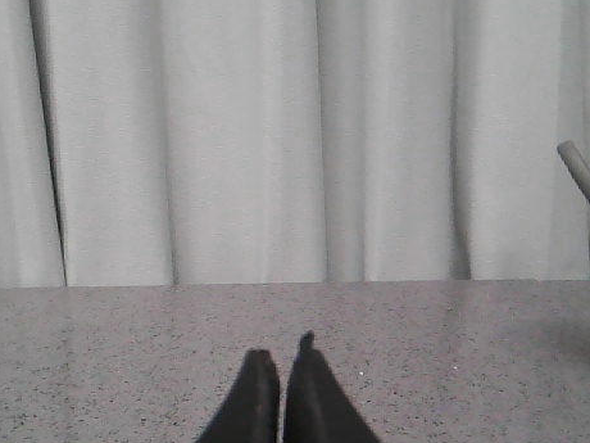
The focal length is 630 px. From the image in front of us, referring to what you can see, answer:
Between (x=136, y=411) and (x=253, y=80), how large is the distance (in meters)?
0.346

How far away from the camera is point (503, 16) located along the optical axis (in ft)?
2.014

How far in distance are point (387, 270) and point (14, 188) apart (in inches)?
15.08

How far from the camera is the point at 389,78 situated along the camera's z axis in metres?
0.621

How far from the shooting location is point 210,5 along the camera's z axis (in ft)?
2.008

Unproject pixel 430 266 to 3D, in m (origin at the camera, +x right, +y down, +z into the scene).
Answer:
(0.144, 0.048, 0.678)

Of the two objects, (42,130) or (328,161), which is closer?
(42,130)

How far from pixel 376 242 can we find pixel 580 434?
0.306 metres

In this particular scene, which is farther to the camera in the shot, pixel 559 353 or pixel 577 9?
pixel 577 9

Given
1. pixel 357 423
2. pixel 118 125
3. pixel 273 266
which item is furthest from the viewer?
pixel 273 266

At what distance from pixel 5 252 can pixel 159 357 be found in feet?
0.823

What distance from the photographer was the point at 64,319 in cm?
55.3

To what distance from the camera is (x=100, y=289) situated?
62.5cm

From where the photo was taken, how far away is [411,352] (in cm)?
49.7

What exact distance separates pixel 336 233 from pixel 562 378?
0.280 meters

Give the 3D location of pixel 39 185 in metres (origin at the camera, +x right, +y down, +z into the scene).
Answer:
(-0.248, -0.035, 0.611)

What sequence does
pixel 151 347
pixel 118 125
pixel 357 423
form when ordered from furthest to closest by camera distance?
pixel 118 125, pixel 151 347, pixel 357 423

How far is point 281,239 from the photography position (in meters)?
0.640

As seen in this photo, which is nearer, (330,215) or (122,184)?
(122,184)

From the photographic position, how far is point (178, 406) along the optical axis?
41.2 centimetres

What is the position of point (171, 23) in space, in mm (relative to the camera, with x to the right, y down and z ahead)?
(-121, -193, 616)

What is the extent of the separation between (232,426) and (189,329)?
0.461m

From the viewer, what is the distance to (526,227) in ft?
2.185
